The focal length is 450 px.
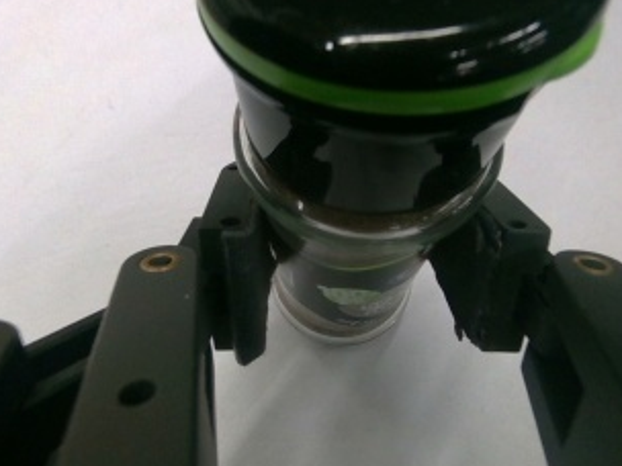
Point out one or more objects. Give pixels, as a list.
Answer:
- dark glass jar (371, 182)

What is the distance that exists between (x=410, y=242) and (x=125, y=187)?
0.121 metres

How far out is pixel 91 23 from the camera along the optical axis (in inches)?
7.40

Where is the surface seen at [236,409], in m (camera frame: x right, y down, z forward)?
(-0.021, 0.049, 0.123)

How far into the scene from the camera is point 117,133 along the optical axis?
0.536ft

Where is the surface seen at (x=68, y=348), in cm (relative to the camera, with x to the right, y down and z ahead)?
(-3.7, 1.7, 6.8)

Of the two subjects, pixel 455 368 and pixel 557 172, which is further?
pixel 557 172

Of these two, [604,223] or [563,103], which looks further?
[563,103]

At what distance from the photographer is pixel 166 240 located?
0.478 feet

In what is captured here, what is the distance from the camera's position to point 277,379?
0.415 feet

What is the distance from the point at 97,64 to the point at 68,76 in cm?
1.2

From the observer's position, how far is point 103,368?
5.0 cm

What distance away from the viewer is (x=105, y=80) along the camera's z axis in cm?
17.4

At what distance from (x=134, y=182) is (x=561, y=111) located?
161 mm

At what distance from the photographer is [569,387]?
2.37 inches

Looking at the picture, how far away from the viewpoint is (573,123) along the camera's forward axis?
0.543 feet

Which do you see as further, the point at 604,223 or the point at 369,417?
the point at 604,223

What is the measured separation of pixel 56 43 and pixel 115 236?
9.5 cm
